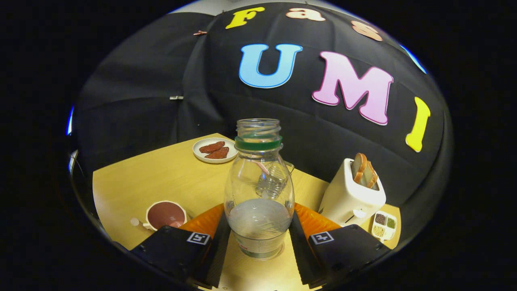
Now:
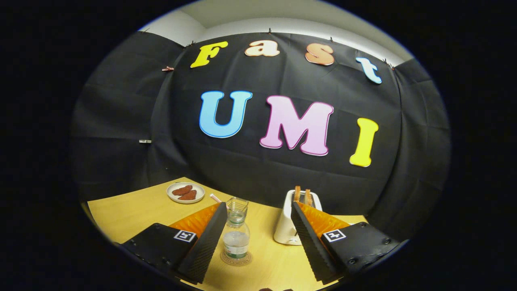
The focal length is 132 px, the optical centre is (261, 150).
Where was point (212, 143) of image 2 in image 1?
[254, 94]
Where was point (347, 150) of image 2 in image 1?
[404, 128]
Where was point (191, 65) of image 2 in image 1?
[226, 27]
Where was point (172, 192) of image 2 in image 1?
[199, 149]
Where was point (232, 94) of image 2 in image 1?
[278, 46]
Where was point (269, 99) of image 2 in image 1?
[323, 54]
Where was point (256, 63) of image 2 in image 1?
[301, 24]
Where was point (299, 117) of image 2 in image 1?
[359, 77]
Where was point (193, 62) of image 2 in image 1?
[228, 24]
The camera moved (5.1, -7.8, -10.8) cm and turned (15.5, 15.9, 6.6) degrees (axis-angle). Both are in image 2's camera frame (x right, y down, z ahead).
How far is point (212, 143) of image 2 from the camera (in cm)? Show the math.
In image 1: (254, 94)
Lens distortion: too large to triangulate
Depth: about 72.9 cm
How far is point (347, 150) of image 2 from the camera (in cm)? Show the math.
In image 1: (404, 128)
Lens distortion: too large to triangulate
Depth: about 58.3 cm
